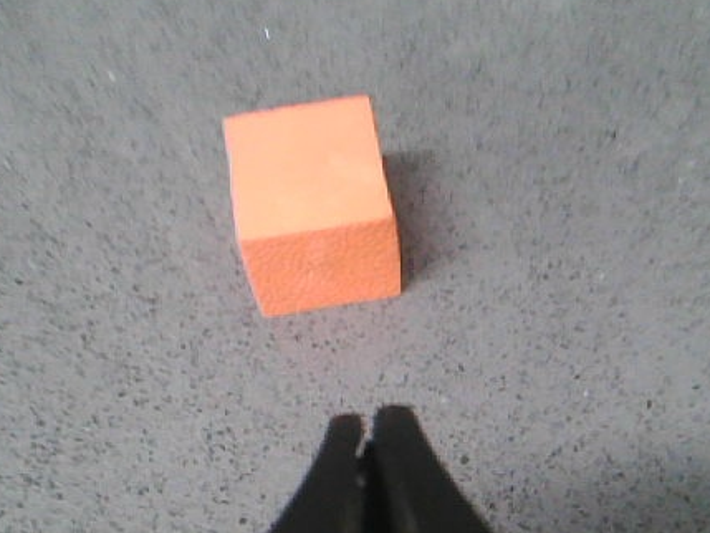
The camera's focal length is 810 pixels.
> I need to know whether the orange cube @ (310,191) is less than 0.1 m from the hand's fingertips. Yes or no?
no
